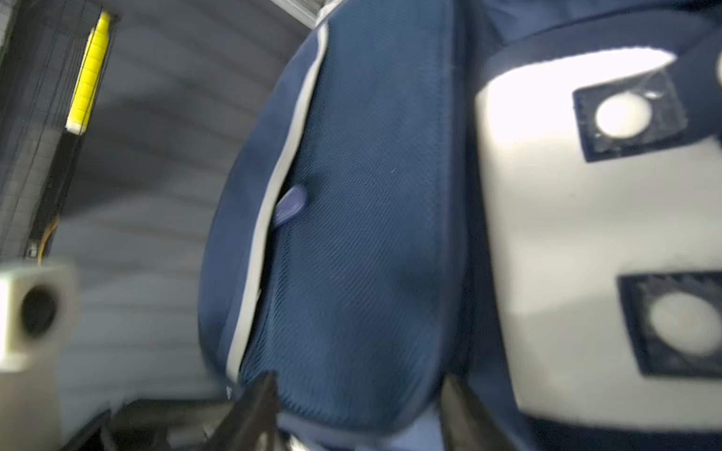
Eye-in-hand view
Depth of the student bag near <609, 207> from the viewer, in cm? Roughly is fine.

Approx. 10 cm

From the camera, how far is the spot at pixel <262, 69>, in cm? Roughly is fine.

Approx. 56 cm

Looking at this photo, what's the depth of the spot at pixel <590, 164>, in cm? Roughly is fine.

Approx. 10 cm

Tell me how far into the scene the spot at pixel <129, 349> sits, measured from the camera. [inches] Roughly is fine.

Approx. 19 in

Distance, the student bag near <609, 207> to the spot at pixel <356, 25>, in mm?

Approx. 167 mm

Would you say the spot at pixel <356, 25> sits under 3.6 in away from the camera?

No

